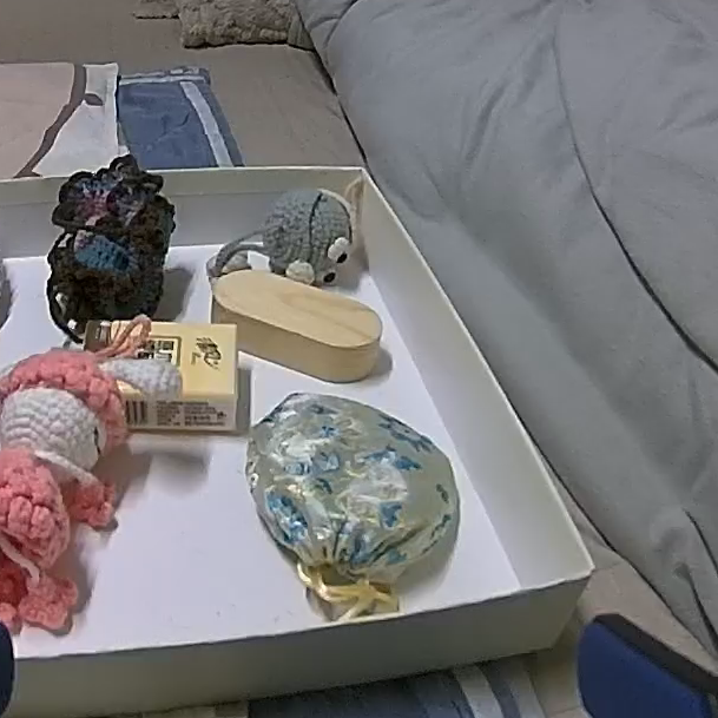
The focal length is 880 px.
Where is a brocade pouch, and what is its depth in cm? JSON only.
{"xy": [355, 496], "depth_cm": 33.6}
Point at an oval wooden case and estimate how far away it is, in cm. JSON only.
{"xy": [297, 314], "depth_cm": 44.2}
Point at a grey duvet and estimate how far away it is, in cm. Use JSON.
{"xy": [698, 118], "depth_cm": 41.4}
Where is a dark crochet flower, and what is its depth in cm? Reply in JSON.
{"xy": [105, 246], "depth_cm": 42.8}
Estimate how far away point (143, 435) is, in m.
0.40
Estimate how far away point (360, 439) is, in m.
0.36
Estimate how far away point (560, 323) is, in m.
0.45
